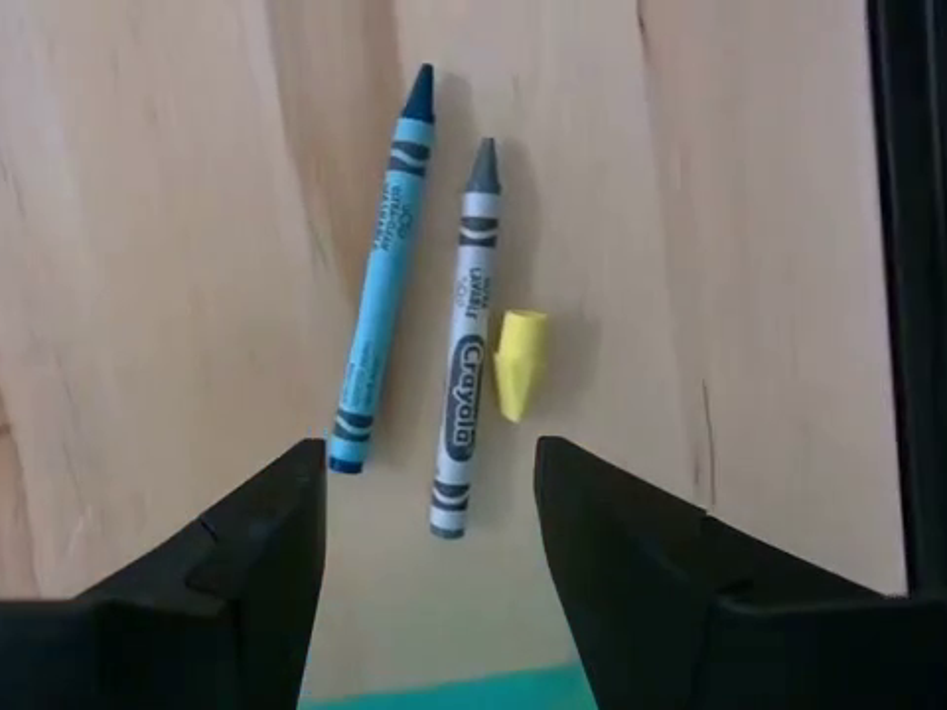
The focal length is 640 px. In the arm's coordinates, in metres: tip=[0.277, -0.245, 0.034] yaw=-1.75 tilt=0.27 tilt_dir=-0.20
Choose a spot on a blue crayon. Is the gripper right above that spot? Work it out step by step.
Blue crayon: pixel (379, 277)
Where the gripper would land: (420, 425)
Gap right in the picture ~ -0.010 m
Gap up in the picture ~ 0.035 m
Picture right, in the arm's axes = (cos(yaw), sin(yaw)) = (cos(-1.75), sin(-1.75)) = (-0.178, -0.984)
Picture up, in the arm's axes = (-sin(yaw), cos(yaw)) = (0.984, -0.178)
Move = gap right * picture right + gap up * picture up = -0.010 * (-0.178, -0.984) + 0.035 * (0.984, -0.178) = (0.036, 0.004) m
Target = tip + move = (0.277, -0.245) + (0.036, 0.004) = (0.313, -0.241) m
Length of the move = sqrt(0.036**2 + 0.004**2) = 0.036 m
Lined up (within 0.02 m)? 0.036 >= 0.02, so no
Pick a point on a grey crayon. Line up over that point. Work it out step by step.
Grey crayon: pixel (464, 346)
Where the gripper would land: (420, 425)
Gap right in the picture ~ 0.009 m
Gap up in the picture ~ 0.019 m
Picture right, in the arm's axes = (cos(yaw), sin(yaw)) = (cos(-1.75), sin(-1.75)) = (-0.178, -0.984)
Picture up, in the arm's axes = (-sin(yaw), cos(yaw)) = (0.984, -0.178)
Move = gap right * picture right + gap up * picture up = 0.009 * (-0.178, -0.984) + 0.019 * (0.984, -0.178) = (0.017, -0.012) m
Target = tip + move = (0.277, -0.245) + (0.017, -0.012) = (0.294, -0.257) m
Length of the move = sqrt(0.017**2 + (-0.012)**2) = 0.021 m
Lined up already (within 0.02 m)? 0.021 >= 0.02, so no
